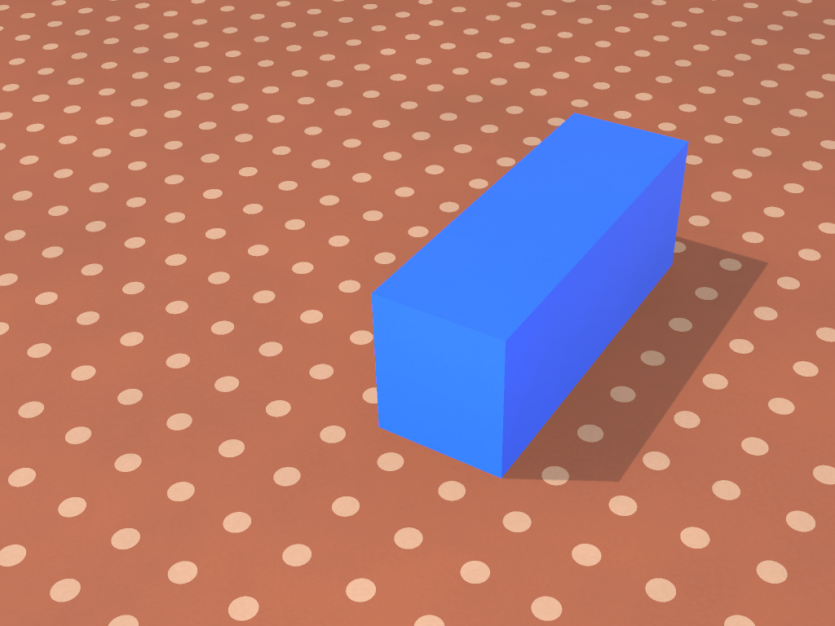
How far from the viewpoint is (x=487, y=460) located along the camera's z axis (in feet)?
0.776

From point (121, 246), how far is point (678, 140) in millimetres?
149

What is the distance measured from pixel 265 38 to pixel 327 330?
0.595 feet

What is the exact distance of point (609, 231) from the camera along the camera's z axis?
0.247m

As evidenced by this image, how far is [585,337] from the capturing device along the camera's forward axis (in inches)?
10.05

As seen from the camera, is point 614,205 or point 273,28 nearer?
point 614,205

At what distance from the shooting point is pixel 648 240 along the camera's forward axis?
0.274m

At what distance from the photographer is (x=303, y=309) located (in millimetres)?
286

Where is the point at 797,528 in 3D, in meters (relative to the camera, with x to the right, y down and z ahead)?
(0.074, 0.042, 0.224)

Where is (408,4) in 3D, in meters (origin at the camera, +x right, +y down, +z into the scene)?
(-0.003, -0.120, 0.446)

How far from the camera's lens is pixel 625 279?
0.268 metres

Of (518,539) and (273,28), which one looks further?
(273,28)

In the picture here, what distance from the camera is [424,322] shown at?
225mm

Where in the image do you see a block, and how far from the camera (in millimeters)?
[525,290], 229 millimeters

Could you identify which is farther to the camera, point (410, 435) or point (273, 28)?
point (273, 28)

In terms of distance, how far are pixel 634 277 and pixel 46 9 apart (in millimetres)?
287

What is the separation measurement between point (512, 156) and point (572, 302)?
0.115 meters

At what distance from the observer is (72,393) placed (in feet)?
0.860
